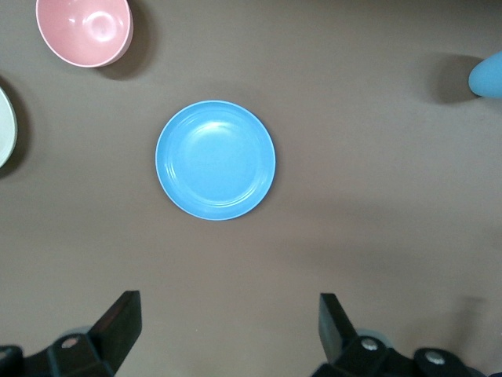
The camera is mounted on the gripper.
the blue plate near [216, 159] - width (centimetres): 20.2
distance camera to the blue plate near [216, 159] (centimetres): 52.1
